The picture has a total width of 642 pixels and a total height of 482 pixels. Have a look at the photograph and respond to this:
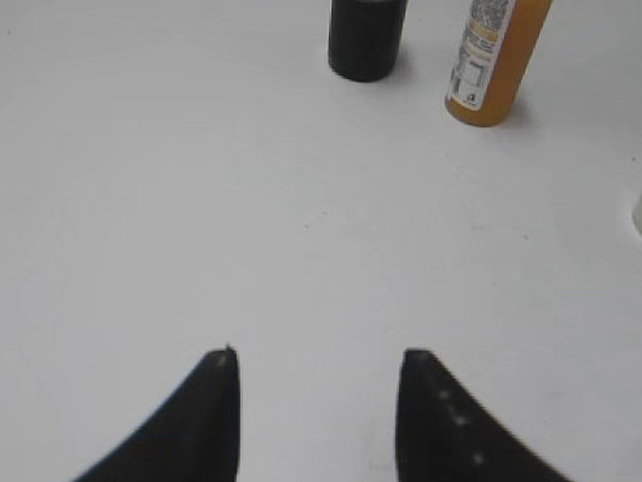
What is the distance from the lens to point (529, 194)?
18.85 inches

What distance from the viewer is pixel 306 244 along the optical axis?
433 millimetres

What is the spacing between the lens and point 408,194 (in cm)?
46.9

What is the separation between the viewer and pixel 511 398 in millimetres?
374

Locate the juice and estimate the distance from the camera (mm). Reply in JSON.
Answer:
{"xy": [371, 0], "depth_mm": 483}

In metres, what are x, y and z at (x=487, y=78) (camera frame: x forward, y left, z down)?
(0.483, -0.126, -0.123)

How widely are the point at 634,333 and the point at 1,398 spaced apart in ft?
1.239

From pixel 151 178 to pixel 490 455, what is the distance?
40.9 centimetres

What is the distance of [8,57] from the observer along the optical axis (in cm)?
53.1

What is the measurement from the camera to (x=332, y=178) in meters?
0.474

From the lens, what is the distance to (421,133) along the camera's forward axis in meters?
0.512

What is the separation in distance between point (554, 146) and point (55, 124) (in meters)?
0.391

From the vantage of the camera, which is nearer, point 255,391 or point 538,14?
point 255,391

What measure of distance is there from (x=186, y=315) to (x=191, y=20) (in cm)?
31.7

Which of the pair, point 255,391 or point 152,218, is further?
point 152,218

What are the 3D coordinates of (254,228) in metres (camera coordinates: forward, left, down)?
(0.438, 0.046, -0.009)

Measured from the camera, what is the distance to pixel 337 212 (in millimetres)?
453

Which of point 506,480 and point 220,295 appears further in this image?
point 220,295
